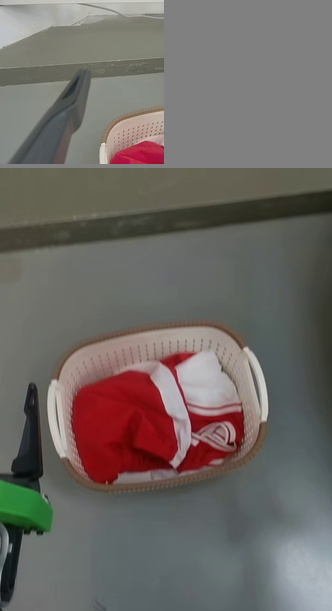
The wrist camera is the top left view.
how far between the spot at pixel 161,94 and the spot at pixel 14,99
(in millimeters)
About 479 millimeters.

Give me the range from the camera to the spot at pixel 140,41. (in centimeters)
About 71.8 centimeters from the camera.

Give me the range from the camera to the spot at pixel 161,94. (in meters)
Close to 0.613 meters.

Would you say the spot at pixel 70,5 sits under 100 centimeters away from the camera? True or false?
true

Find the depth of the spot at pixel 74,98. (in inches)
The camera is 3.4 inches from the spot at pixel 74,98.

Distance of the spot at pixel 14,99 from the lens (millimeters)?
669 millimeters.

